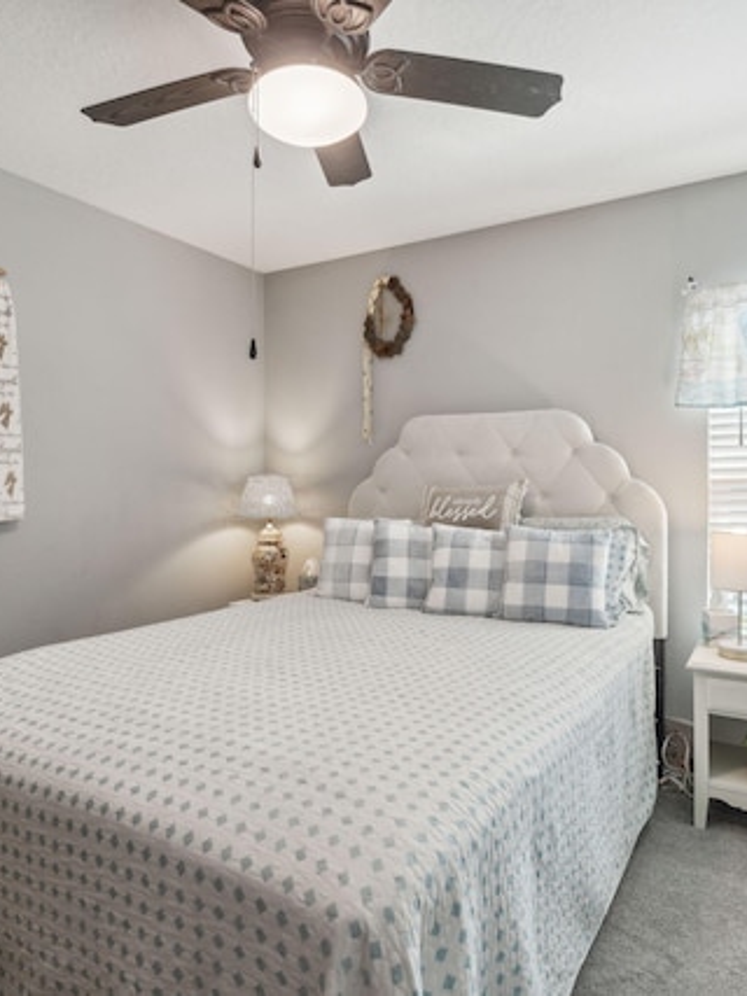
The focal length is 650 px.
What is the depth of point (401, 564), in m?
2.709
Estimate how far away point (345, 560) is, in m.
2.928
